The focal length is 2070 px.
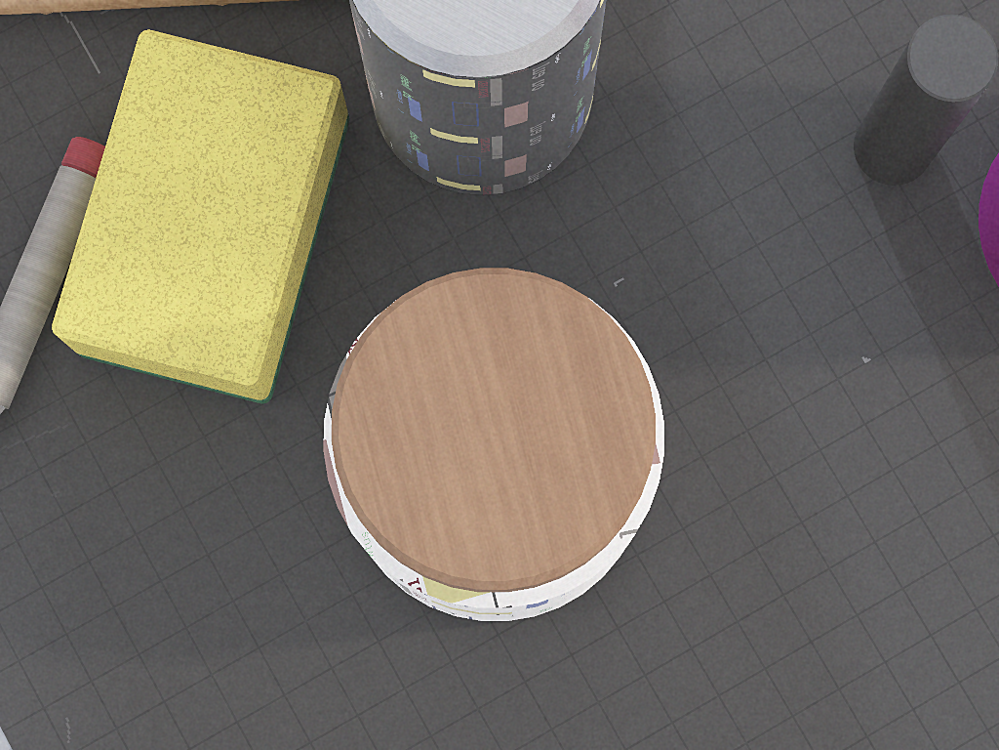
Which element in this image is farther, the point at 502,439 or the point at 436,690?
the point at 436,690

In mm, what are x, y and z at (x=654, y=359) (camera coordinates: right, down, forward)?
(45, -4, 609)

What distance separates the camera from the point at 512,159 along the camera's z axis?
0.578 metres

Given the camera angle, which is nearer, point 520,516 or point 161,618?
point 520,516

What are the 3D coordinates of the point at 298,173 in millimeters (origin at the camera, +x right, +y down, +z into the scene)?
(-56, -56, 580)

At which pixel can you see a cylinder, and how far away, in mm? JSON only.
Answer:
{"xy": [925, 98], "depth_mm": 537}

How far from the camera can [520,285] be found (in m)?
0.516

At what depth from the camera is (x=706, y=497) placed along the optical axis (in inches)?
23.69

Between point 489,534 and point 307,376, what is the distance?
0.399 ft

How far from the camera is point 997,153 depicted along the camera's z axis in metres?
0.618

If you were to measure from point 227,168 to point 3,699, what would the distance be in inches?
6.48

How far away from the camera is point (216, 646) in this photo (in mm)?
595

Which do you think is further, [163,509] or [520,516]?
[163,509]

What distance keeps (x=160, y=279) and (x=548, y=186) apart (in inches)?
4.73

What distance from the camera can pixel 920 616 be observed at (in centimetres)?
59.6

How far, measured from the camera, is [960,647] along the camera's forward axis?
0.594m

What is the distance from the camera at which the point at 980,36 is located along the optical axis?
0.535m

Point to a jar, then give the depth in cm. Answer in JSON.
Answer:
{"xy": [494, 442], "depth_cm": 51.0}

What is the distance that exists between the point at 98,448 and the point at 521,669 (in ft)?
0.455
